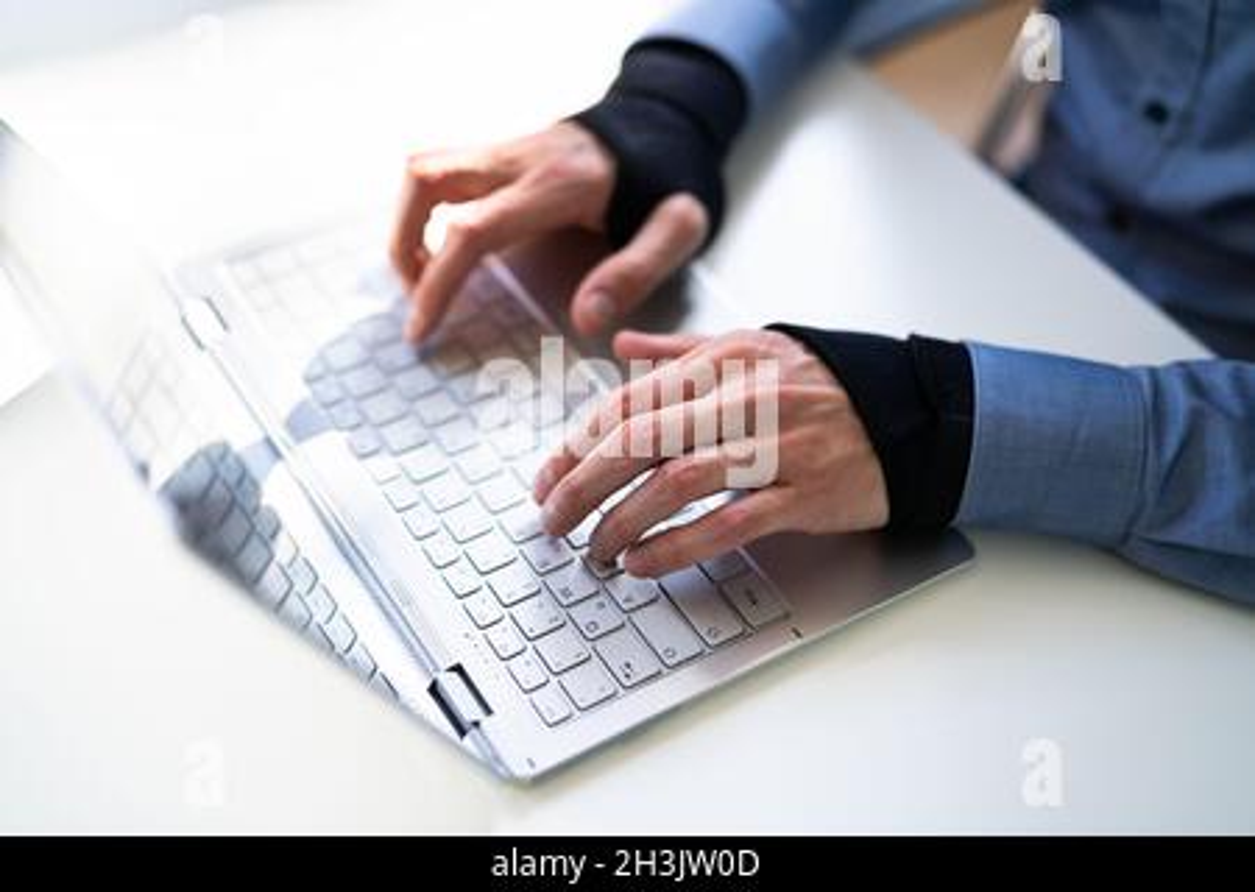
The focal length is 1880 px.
**Quick one: depth of the laptop keyboard located at (486, 478)?
(1) 93.1 in
(2) 32.7 in
(3) 55.1 in
(4) 157.1 in**
(2) 32.7 in

